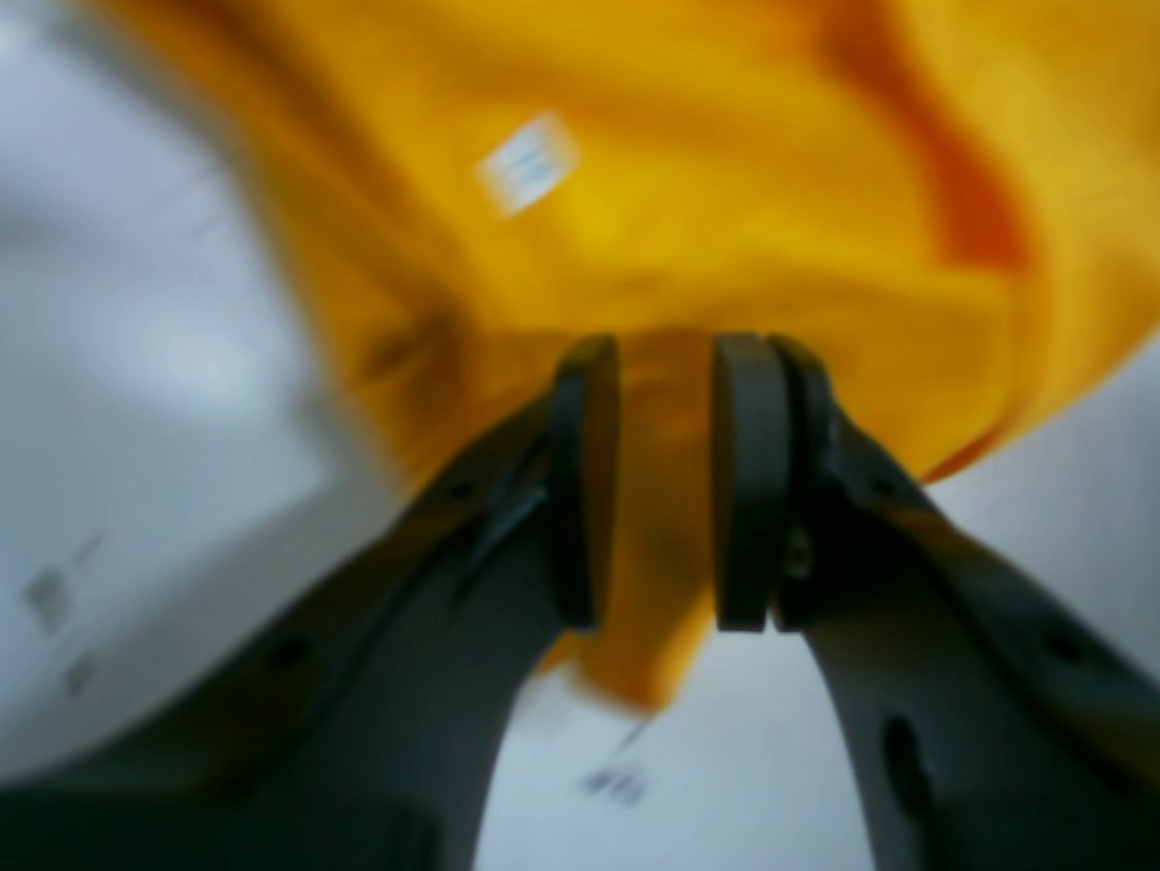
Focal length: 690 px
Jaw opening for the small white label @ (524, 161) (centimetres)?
Around 1.4 cm.

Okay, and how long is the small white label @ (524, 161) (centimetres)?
Around 2.0 cm.

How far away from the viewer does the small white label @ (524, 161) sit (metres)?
Around 0.136 m.

